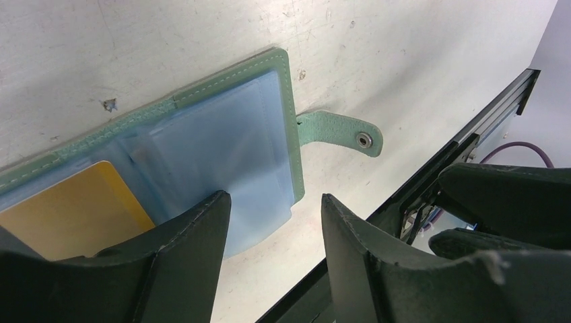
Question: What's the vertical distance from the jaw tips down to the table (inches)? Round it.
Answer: Around 1 inch

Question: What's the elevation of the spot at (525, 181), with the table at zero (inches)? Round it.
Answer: Around 4 inches

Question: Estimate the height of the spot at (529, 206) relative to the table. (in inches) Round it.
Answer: Around 4 inches

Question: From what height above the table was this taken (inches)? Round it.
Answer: Around 5 inches

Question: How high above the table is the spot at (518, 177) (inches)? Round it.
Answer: Around 4 inches

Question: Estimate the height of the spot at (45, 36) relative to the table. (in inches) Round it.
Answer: Around 0 inches

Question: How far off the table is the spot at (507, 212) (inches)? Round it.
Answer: Around 4 inches

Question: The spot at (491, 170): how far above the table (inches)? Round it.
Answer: Around 4 inches

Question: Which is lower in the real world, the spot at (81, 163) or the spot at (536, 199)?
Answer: The spot at (81, 163)

